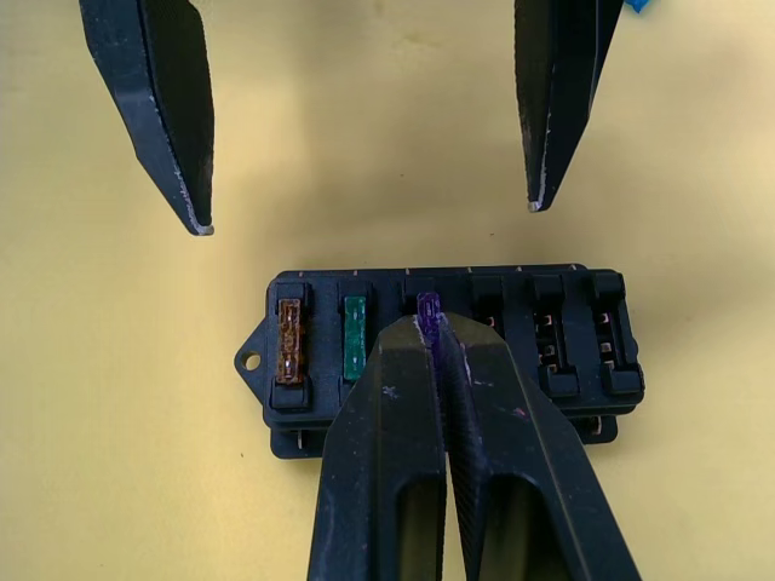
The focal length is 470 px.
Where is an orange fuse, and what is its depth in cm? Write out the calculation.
Location: (291, 344)
Edge pixels: (290, 299), (290, 385)
Size in pixels = 385 - 299 = 86 px
Real size: about 2.1 cm
Depth = focal length * real size / size in pixels = 470 * 2.1 / 86 = 11.5 cm
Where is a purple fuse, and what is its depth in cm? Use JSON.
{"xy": [425, 310], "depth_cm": 10.1}
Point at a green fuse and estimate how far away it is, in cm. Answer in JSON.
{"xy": [354, 338], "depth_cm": 11.4}
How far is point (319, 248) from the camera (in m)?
0.139
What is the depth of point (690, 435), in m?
0.128
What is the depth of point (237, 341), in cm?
12.9
